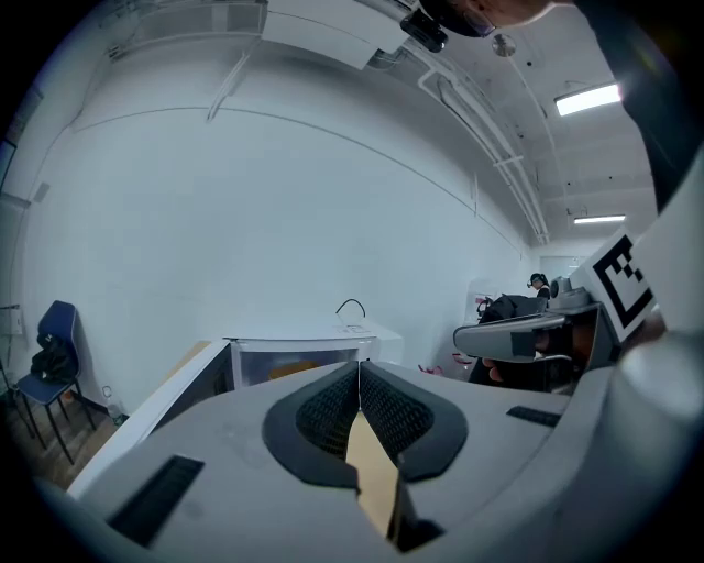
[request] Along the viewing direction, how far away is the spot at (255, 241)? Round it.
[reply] 74 centimeters.
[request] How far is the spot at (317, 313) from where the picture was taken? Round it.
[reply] 91 centimeters.
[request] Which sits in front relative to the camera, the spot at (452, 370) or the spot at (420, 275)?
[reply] The spot at (420, 275).
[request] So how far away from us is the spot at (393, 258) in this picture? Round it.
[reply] 113 centimeters.
